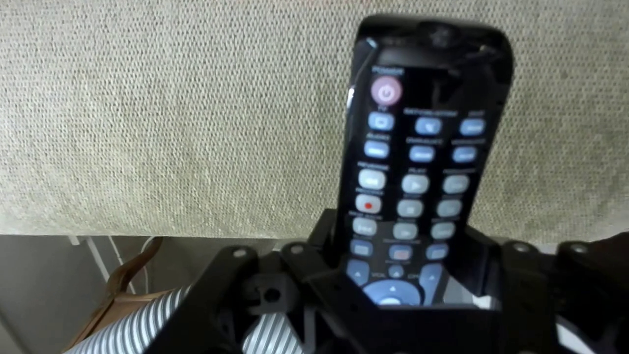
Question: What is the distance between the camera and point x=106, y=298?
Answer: roughly 41.0 in

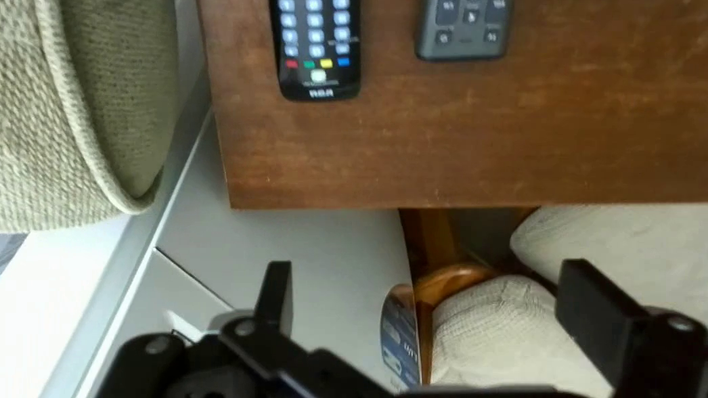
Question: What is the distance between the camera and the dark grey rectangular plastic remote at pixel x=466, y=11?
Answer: roughly 10.6 in

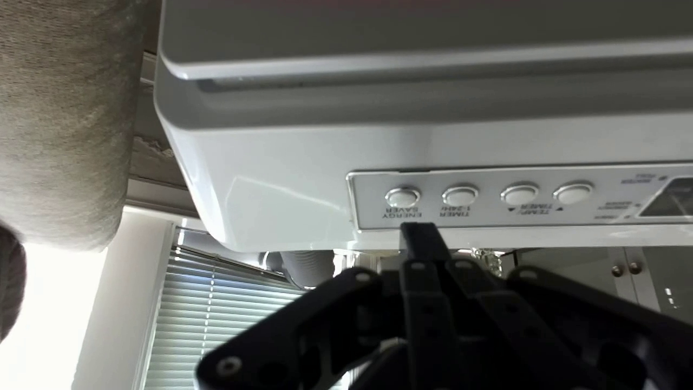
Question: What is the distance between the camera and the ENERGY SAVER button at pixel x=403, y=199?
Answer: roughly 7.2 in

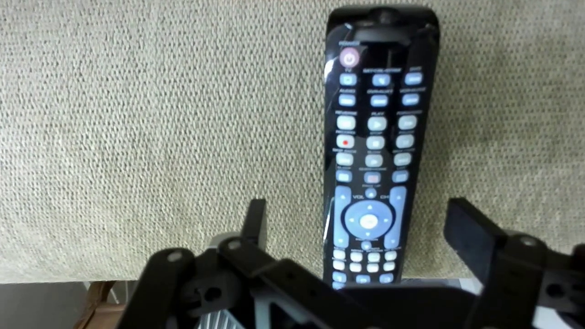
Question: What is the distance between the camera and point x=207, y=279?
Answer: roughly 4.3 in

